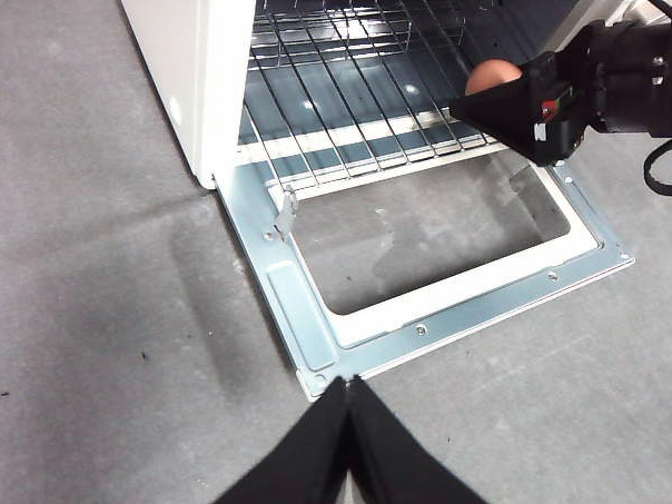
What two moves in the plane normal to the approach direction would put the TCP in line with the rack at (353, 78), in cm? Answer in JSON. Use signs: + is right and down.
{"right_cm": 0.3, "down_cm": -7.1}

How far forward must the end effector still travel before its fingertips draw even with the rack at (353, 78), in cm? Answer in JSON.
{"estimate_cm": 37.4}

